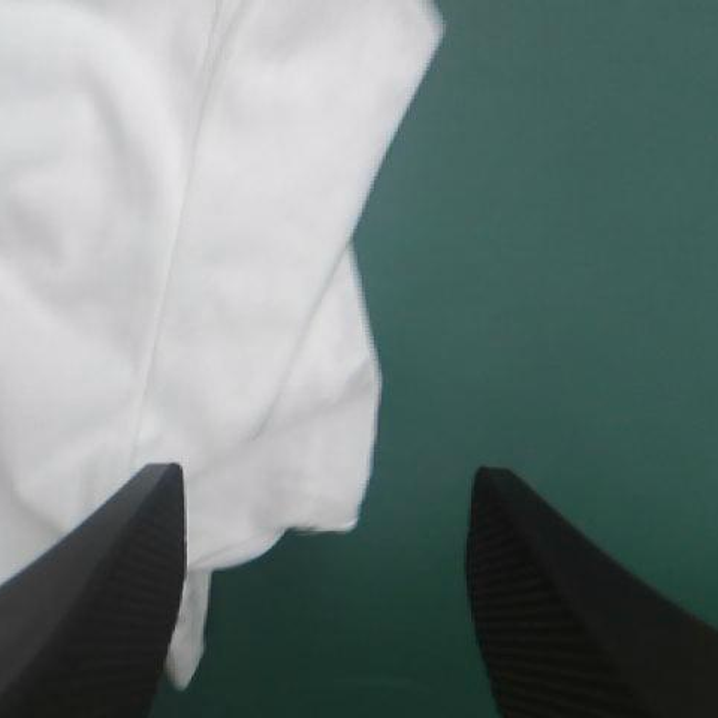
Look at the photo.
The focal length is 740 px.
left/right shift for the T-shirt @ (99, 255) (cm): 7.9 left
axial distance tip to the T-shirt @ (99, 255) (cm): 14.6
